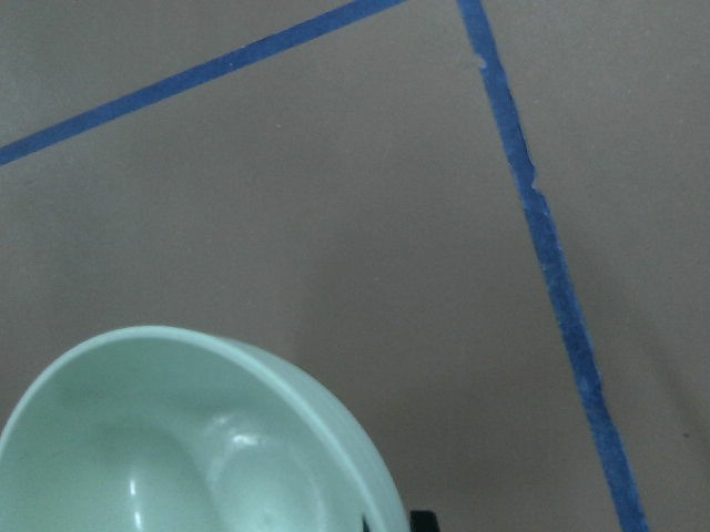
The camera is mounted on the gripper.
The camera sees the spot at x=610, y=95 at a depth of 208 mm.
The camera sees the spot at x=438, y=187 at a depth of 222 mm.
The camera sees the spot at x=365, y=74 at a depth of 234 mm.
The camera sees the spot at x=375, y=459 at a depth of 171 mm.
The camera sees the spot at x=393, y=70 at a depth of 231 mm.
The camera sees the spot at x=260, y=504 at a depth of 191 mm.
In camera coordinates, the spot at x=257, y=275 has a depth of 240 mm.
